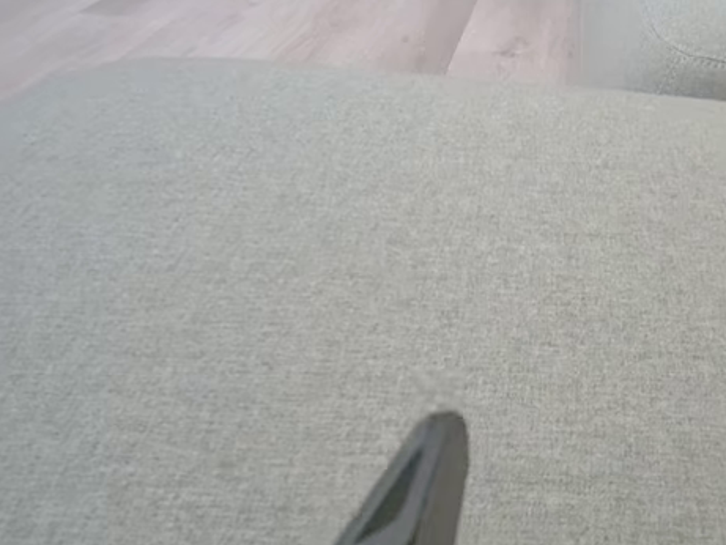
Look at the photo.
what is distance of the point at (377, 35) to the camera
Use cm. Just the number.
168.3
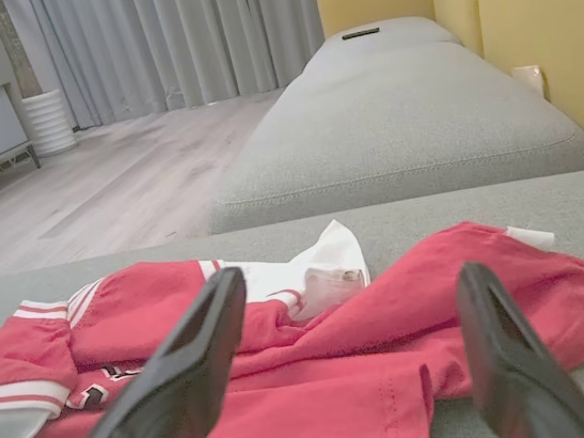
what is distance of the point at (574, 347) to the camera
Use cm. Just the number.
22.8
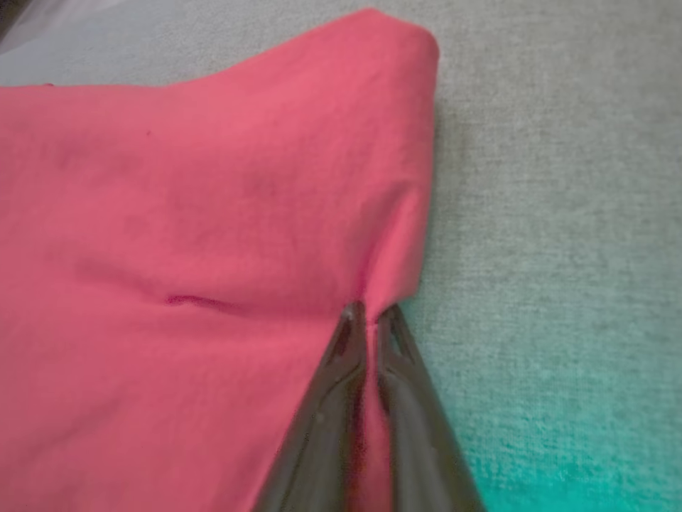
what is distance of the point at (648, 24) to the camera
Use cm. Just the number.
10.8
